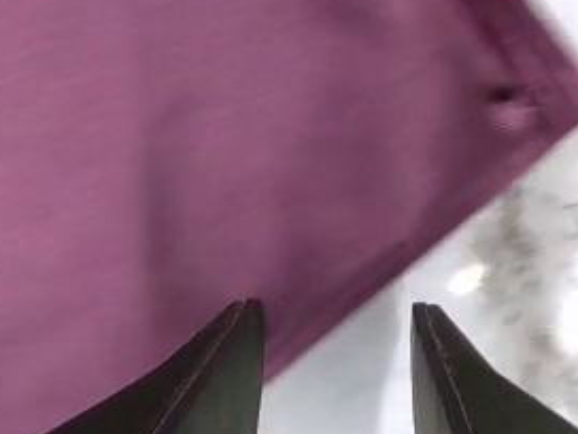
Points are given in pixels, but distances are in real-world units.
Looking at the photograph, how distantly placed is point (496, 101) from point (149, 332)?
80 mm

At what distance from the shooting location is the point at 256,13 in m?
0.142

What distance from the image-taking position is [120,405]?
9.8 cm

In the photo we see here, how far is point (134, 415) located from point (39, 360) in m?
0.080

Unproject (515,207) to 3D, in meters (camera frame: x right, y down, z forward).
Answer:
(0.044, -0.002, 0.157)

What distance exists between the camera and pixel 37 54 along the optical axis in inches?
5.69

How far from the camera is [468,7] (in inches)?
5.54

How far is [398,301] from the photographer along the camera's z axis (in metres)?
0.165

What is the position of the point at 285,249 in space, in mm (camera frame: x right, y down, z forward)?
(0, 6, 157)

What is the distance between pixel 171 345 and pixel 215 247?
0.91 inches

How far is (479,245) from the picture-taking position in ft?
0.526

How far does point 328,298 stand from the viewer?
0.531 ft

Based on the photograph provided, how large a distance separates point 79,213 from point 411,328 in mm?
68

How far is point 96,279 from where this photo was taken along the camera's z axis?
0.528 feet

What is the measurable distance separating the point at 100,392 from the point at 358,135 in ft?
0.242

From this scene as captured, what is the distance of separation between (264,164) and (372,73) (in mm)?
26

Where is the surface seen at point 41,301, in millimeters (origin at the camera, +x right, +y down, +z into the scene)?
(-47, 16, 163)

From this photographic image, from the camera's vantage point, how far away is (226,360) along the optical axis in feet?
0.387
